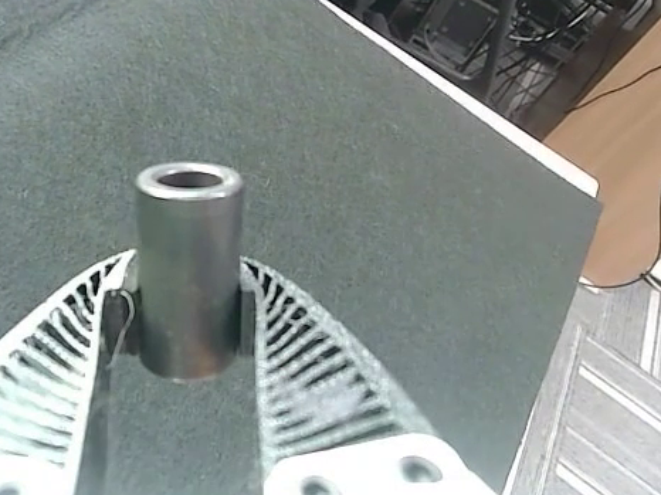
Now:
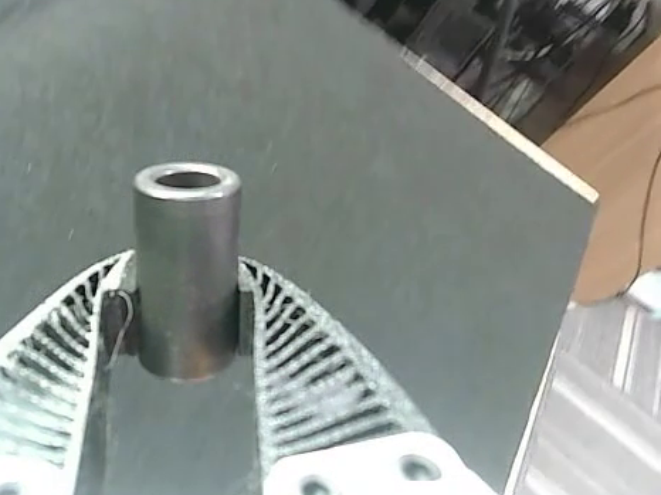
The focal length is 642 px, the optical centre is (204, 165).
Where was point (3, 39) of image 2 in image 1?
[0, 67]
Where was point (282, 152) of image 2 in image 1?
[277, 163]
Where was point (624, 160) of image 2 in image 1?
[641, 141]
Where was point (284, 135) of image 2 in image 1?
[278, 146]
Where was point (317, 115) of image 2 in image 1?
[311, 124]
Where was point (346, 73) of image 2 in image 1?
[341, 78]
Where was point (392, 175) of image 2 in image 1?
[388, 180]
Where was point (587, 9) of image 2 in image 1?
out of view
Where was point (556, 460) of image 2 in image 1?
[582, 445]
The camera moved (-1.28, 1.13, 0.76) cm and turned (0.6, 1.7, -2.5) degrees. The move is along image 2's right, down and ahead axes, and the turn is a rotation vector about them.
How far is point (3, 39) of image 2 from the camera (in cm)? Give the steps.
In image 1: (0, 67)
Lens distortion: small
Corrected for the turn = (0, 67) rotated by (-0.6, -1.7, 2.5) degrees = (-16, 64)
Parallax in y = 64 - 39 = 25 px
Pixels from centre = 64 - 165 = -101 px
Depth = (focal length × move down - pixels from centre × move ahead) / parallax = (642 × 1.13 - (-101) × 0.76) / 25 = (725.46 - (-76.76)) / 25 = 802.22 / 25 = 32.1 cm
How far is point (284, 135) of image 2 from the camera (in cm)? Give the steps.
In image 1: (278, 146)
Lens distortion: small
Corrected for the turn = (278, 146) rotated by (-0.6, -1.7, 2.5) degrees = (259, 156)
Parallax in x = 259 - 284 = -25 px
Pixels from centre = 259 - 204 = 55 px
Depth = (focal length × move right - pixels from centre × move ahead) / parallax = (642 × (-1.28) - 55 × 0.76) / (-25) = (-821.76 - 41.8) / (-25) = -863.56 / (-25) = 34.5 cm
